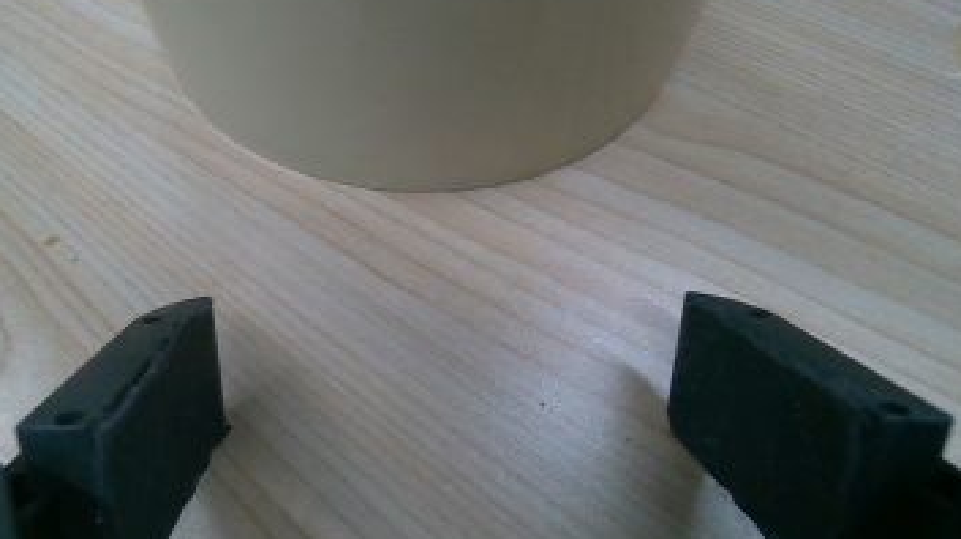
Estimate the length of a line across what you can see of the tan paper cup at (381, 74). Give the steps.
Physical size ~ 10.6 cm
Opposite edges: (178, 74), (665, 74)
Apparent size = 665 - 178 = 487 px
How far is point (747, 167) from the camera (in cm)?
13.0
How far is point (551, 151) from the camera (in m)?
0.123
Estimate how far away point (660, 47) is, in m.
0.116
